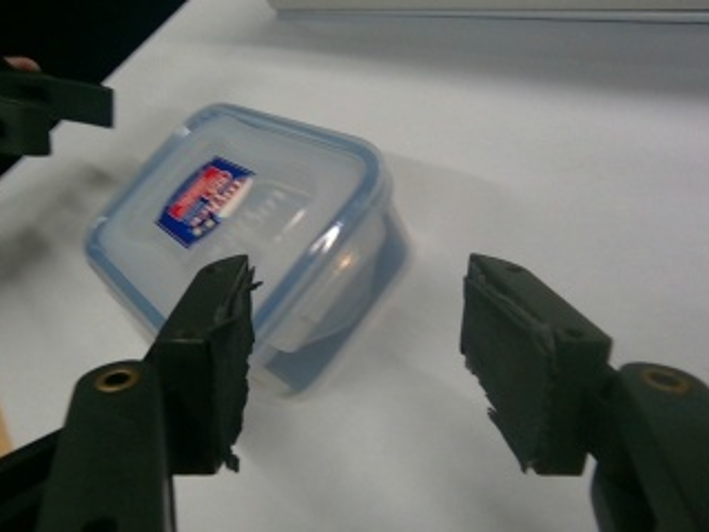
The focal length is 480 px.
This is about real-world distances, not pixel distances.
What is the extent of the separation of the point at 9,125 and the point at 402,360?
8.03 inches

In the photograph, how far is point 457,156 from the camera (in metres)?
0.209

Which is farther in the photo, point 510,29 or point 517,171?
point 510,29

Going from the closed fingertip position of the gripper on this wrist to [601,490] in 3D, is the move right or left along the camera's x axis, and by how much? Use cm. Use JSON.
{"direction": "right", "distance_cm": 3.5}

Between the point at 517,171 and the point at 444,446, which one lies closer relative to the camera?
the point at 444,446

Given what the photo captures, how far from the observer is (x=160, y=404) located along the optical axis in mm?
63

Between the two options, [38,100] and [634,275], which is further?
[38,100]

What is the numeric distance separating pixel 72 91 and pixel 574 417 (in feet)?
1.007

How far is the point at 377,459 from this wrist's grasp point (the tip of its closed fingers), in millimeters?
68

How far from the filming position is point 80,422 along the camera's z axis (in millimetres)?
58

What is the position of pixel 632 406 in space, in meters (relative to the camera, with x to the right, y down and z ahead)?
(0.035, 0.018, 0.064)

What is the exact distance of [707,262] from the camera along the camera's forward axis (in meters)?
0.146

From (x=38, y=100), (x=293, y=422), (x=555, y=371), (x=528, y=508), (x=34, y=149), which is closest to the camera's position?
(x=555, y=371)

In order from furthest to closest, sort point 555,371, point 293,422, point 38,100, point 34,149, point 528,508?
point 38,100 → point 34,149 → point 293,422 → point 528,508 → point 555,371

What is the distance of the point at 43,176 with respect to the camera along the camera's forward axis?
14.83 inches

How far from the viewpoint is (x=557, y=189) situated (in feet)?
0.591

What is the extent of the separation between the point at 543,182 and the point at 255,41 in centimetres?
26.1

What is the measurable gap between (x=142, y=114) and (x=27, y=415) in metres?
0.236

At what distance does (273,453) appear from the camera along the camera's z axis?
16.8cm

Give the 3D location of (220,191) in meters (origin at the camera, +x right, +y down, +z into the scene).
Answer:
(-0.050, -0.028, 0.177)

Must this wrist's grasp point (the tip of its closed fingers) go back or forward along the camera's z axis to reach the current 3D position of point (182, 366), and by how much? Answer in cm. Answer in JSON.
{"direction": "back", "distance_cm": 4.3}

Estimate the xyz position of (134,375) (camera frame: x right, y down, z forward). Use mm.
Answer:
(-32, 16, 68)

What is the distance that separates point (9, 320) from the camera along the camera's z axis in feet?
0.930

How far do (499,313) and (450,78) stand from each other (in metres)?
0.181

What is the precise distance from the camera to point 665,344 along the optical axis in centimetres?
13.9

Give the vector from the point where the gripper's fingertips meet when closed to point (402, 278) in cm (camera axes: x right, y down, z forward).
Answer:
(1.8, -0.2, 7.4)

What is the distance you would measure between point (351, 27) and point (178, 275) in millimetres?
218
